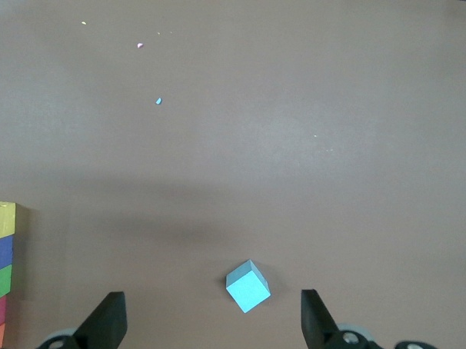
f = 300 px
In the direction the fingers point, how far is the light blue block ahead of the jaws? A rough figure will do. Say it as you would aloud.
=> Thirty-five centimetres.
how much to nudge the hand left or right for the light blue block
A rough figure will do. Say it as you would aloud.
=> Right four centimetres.
